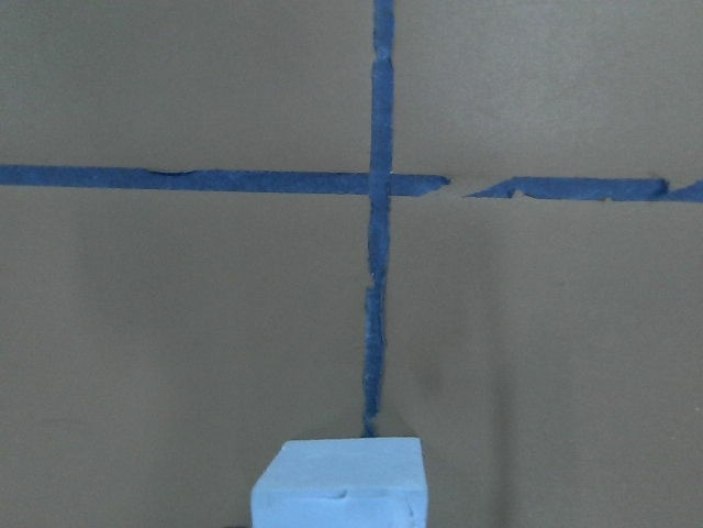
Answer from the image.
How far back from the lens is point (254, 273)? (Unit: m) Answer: 0.237 metres.
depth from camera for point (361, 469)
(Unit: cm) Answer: 18.6 centimetres.
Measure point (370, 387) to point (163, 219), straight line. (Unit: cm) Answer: 12.5 centimetres.
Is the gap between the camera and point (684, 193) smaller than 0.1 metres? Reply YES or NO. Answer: NO.
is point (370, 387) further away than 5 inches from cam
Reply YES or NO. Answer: YES.
